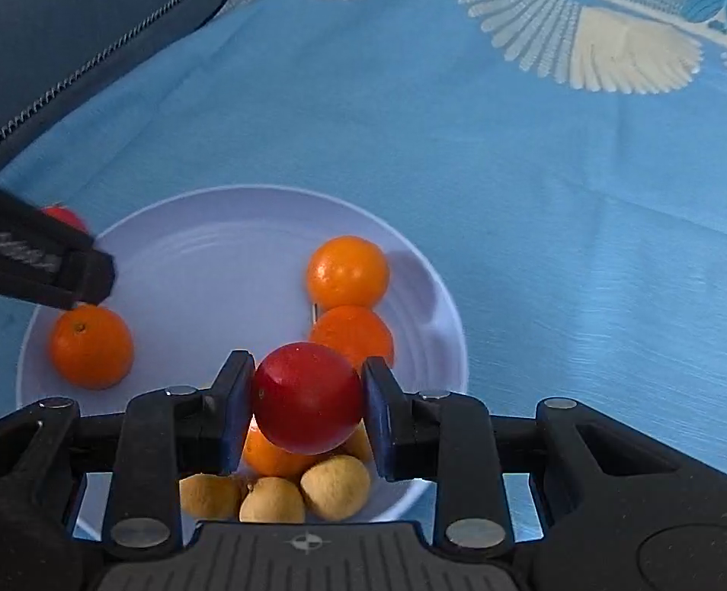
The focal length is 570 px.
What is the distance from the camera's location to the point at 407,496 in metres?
0.203

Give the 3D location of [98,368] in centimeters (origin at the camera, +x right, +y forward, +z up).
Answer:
(-11.2, 22.6, -3.4)

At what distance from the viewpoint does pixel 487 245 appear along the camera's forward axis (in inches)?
11.99

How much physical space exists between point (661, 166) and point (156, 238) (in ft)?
1.053

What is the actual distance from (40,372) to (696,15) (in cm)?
58.8

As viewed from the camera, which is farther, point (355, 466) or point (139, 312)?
point (139, 312)

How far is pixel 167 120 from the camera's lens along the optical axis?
0.359m

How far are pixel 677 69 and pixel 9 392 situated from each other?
532 mm

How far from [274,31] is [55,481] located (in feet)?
1.379

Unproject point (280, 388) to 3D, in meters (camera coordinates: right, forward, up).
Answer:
(-0.019, 0.129, -0.021)

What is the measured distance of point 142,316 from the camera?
260 millimetres

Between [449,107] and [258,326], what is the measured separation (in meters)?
0.207

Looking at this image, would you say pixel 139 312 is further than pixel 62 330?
Yes

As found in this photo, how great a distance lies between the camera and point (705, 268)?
295 millimetres

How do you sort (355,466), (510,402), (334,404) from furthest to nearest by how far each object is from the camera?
(510,402) → (355,466) → (334,404)

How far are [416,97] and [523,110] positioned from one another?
75 millimetres

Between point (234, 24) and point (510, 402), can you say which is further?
point (234, 24)

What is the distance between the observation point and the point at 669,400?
0.813ft

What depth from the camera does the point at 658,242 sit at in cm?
30.6

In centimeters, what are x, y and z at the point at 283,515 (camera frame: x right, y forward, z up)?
(-2.7, 19.5, -8.0)

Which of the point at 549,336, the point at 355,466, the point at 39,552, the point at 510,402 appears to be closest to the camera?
the point at 39,552

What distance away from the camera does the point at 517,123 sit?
36.2 cm

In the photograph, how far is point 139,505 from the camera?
65 millimetres
